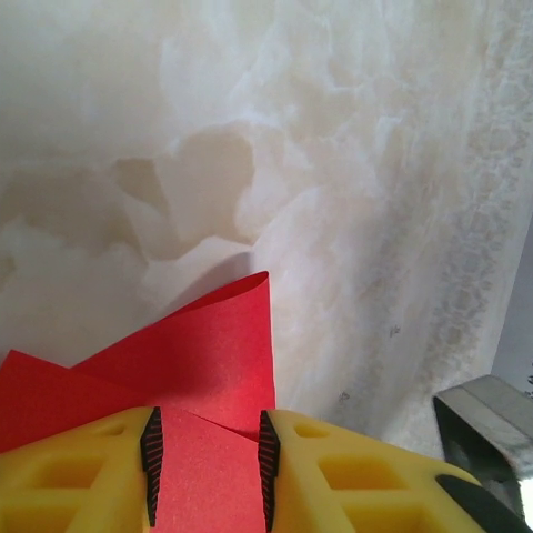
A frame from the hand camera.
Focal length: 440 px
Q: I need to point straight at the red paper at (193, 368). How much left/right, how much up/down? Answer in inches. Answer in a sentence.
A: Lining the jaws up with the red paper at (193, 368) requires a translation of 0.2 inches to the left and 0.3 inches up.
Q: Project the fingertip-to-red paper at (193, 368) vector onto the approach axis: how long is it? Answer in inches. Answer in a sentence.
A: Projected onto the approach axis, the distance from the fingertips to the red paper at (193, 368) comes to 0.5 inches.
